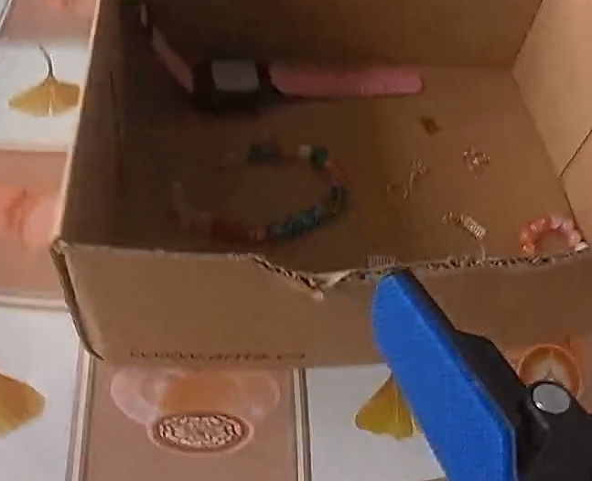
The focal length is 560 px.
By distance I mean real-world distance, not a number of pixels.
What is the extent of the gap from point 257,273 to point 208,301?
0.089ft

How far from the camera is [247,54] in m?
0.361

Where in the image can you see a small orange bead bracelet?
(551,236)

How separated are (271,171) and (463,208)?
12.1 cm

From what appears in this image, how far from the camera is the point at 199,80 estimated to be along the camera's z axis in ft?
1.095

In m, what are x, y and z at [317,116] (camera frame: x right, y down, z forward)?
(0.015, -0.077, 0.352)

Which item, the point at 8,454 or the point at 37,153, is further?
the point at 37,153

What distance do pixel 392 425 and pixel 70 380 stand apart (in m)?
0.153

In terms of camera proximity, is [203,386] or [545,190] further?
[545,190]

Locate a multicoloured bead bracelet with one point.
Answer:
(316, 217)

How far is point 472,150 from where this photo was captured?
36.2cm

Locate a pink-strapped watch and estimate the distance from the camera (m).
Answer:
[340,82], 0.368 m

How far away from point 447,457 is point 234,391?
18.0 cm

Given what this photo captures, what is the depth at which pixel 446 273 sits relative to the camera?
18.5cm

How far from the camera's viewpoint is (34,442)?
22.4 centimetres

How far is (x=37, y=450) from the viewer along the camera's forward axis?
0.731ft

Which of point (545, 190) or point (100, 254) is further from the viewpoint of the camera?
point (545, 190)

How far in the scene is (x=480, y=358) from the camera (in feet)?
0.301

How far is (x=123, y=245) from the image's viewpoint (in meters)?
0.280

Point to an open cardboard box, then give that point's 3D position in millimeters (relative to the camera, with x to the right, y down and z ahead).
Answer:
[212, 314], at (-29, 26, 198)

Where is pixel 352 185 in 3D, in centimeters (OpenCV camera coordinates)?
(3.3, -3.1, 32.9)
